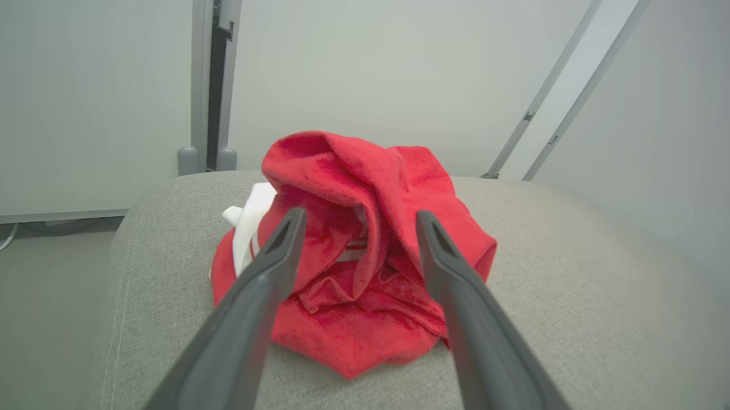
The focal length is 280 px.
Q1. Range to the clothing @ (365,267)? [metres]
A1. Maybe 0.152 metres.

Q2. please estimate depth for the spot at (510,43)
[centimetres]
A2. Roughly 83.5 centimetres from the viewpoint.

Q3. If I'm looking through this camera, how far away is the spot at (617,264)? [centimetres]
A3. Estimated at 43.2 centimetres.

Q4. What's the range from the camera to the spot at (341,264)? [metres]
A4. Around 0.167 metres.

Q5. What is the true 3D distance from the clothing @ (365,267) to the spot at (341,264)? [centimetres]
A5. Estimated: 2.0 centimetres.

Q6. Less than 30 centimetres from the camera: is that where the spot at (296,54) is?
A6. No.

